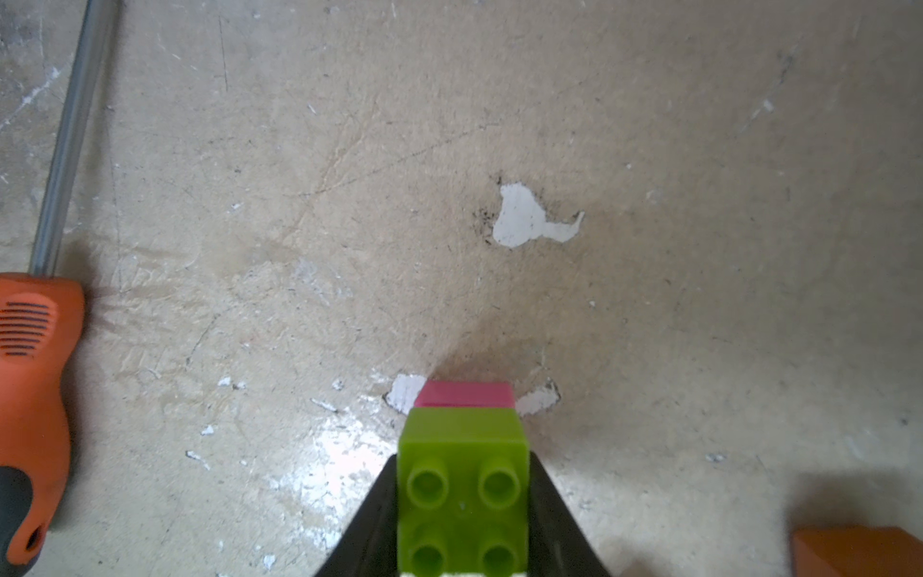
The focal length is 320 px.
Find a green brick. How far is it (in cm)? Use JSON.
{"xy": [463, 449], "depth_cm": 7.7}
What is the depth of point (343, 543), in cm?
6.4
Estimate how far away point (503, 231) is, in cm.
11.5
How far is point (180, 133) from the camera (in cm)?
12.4
